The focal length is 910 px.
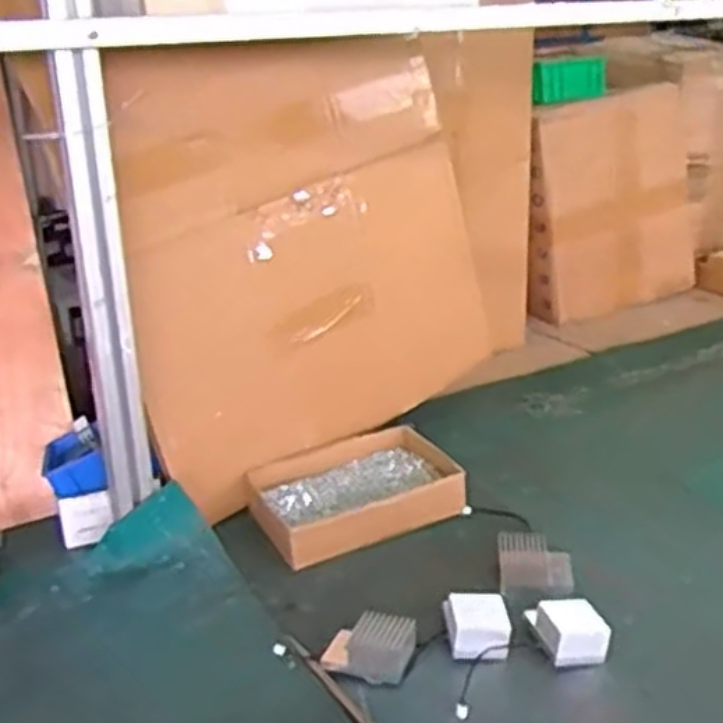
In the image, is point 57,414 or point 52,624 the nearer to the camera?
point 52,624

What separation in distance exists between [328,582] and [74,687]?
24.1 cm

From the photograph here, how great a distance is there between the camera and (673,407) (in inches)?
49.34

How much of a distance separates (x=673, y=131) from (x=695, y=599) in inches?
45.42

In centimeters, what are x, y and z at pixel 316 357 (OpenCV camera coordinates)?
(-5.1, -0.8, 108.1)

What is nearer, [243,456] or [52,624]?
[52,624]

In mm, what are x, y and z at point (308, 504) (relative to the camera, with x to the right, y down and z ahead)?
(-56, 156, 1030)

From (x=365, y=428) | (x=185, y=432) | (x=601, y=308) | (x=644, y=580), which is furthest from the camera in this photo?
(x=601, y=308)

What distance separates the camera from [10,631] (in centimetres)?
89.7

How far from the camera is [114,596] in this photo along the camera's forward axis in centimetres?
93.7

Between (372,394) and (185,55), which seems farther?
(372,394)

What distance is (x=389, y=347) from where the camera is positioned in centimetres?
112.1

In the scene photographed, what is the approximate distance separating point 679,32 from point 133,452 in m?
1.55

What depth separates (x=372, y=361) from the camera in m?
1.11

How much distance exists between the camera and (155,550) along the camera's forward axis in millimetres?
970

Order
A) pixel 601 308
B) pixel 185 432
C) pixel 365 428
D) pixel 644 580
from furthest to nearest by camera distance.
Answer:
pixel 601 308
pixel 365 428
pixel 185 432
pixel 644 580

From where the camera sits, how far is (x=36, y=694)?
2.671ft

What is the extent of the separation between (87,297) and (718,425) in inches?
32.09

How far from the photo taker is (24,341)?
44.21 inches

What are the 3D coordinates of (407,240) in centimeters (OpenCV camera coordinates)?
(5.9, -15.3, 112.0)

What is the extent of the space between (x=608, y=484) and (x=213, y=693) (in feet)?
1.64

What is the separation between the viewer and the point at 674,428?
3.919 feet

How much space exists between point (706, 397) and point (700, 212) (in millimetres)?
700
